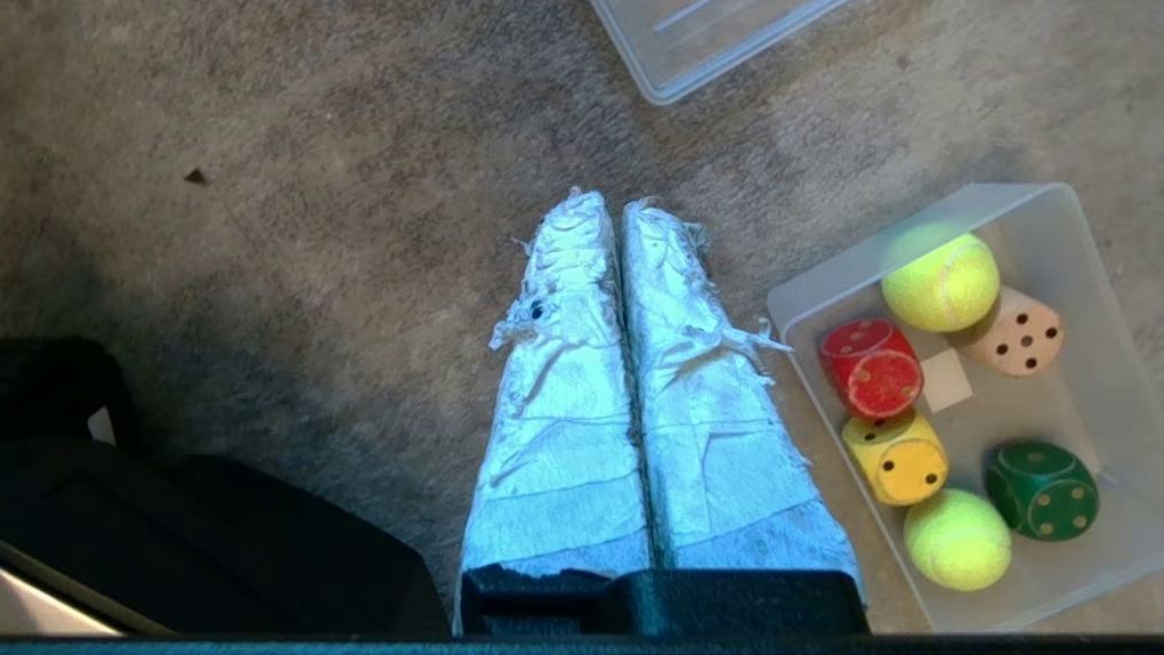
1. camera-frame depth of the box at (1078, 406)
496 millimetres
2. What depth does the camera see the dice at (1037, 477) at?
480 millimetres
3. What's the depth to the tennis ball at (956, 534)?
481 millimetres
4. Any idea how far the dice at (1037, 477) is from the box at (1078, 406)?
60 millimetres
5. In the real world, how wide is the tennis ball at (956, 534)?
64 millimetres
